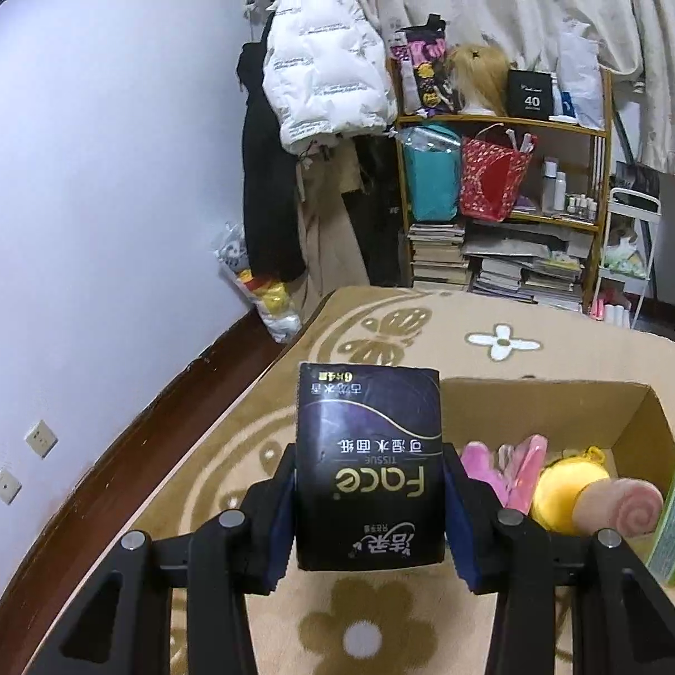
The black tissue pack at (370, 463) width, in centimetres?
~4.5 cm
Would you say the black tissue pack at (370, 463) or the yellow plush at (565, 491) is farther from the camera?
the yellow plush
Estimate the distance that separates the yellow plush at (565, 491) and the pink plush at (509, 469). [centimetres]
~6.3 cm
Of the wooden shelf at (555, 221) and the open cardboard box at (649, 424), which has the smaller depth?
the open cardboard box
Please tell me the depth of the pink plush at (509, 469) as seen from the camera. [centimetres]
~30.8 cm
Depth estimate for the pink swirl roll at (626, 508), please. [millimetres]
~196 mm
